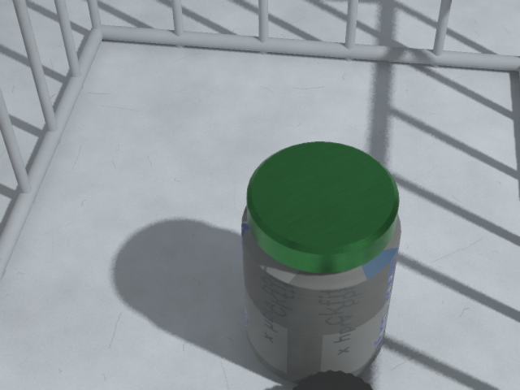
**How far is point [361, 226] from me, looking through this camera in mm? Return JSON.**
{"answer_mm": 321}

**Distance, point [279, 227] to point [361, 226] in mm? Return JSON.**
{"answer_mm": 30}

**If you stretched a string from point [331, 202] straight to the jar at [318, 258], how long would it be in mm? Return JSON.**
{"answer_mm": 24}

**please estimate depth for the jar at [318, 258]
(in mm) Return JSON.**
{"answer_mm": 317}

